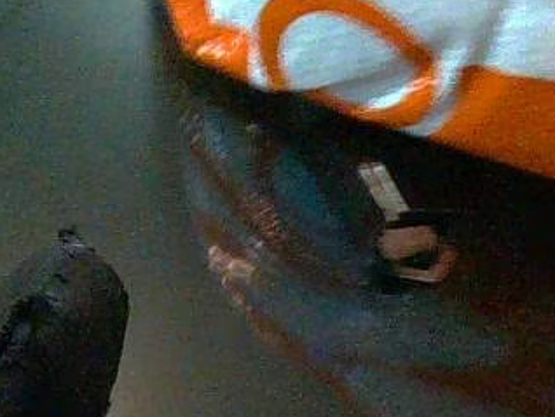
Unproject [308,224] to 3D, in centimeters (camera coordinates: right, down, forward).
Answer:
(0.9, 0.5, 21.7)

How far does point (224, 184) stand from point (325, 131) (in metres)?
0.04

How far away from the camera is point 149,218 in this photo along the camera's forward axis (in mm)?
216

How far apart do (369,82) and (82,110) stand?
9.6 centimetres

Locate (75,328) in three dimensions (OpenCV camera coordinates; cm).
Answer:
(-2.3, 1.4, 8.1)

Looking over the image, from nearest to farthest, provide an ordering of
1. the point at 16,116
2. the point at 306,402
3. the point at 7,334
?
the point at 7,334
the point at 306,402
the point at 16,116

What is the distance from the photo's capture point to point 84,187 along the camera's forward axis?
0.723 feet

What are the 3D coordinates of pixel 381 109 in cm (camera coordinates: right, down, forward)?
(3.2, -3.1, 21.7)

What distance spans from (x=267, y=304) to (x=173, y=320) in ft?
0.09

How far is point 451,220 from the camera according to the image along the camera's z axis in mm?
219

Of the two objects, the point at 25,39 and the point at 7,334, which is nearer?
the point at 7,334

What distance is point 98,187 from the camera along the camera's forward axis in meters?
0.22

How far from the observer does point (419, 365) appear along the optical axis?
0.639 ft

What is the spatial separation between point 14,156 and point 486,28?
5.80 inches

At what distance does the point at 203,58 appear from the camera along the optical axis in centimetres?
23.8

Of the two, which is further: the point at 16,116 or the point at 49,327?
the point at 16,116

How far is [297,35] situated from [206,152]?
0.05 m

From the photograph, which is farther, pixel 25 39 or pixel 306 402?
pixel 25 39

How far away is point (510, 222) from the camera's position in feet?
0.72

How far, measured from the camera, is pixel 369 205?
0.22m

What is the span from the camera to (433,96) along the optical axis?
202 millimetres

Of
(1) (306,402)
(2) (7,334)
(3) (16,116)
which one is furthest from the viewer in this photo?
(3) (16,116)

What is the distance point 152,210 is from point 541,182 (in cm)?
12.5
